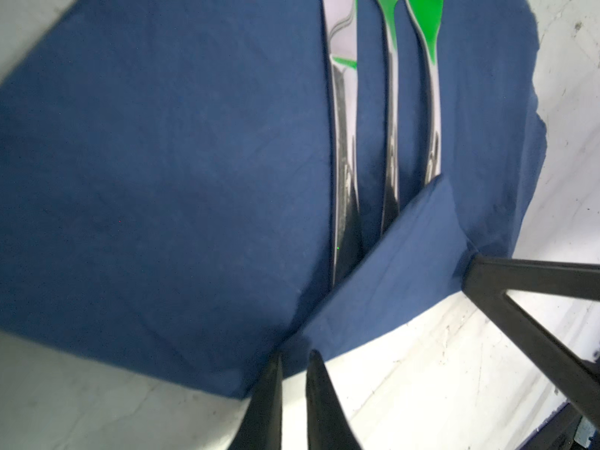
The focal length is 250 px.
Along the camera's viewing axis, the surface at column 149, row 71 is 0.06 metres out.
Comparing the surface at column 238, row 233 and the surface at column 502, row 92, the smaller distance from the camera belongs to the surface at column 238, row 233.
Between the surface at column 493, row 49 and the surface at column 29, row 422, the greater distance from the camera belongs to the surface at column 493, row 49.
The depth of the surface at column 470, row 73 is 0.12 metres.
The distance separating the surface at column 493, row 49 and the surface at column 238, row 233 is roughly 0.14 metres.
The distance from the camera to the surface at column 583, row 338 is 0.25 metres.
